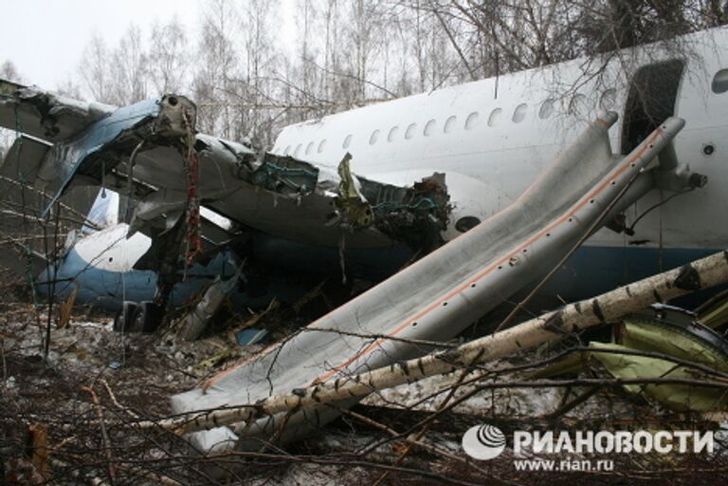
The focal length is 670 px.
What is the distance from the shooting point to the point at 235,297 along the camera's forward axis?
377 inches

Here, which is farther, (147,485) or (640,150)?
(640,150)

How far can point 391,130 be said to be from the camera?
9.95 metres

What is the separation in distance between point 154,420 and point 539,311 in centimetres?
474

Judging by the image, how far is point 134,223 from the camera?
7246 mm

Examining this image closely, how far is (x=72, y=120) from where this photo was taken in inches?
259

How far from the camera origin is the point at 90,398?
14.9 ft

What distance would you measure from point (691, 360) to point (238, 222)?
6.30 metres

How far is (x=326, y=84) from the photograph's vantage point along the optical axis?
2778cm

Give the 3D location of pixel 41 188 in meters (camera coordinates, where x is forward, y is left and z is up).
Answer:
(7.53, 3.61, 0.61)

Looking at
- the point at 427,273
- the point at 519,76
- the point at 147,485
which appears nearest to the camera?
the point at 147,485

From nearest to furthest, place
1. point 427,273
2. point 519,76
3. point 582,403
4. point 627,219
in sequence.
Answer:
1. point 582,403
2. point 427,273
3. point 627,219
4. point 519,76

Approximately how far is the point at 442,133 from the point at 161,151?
3.70 metres

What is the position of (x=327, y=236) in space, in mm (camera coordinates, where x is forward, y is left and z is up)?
(8492, 460, 78)

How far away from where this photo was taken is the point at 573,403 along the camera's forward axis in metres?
4.02

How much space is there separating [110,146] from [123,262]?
4792 millimetres

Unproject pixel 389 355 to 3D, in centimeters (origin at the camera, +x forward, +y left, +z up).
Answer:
(440, -16, -73)

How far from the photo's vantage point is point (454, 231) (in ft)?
26.0

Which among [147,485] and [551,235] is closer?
[147,485]

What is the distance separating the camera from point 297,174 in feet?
23.4

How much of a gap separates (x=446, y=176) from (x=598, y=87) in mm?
2204

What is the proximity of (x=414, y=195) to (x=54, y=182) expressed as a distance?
13.0 ft

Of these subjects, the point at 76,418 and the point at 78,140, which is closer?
the point at 76,418
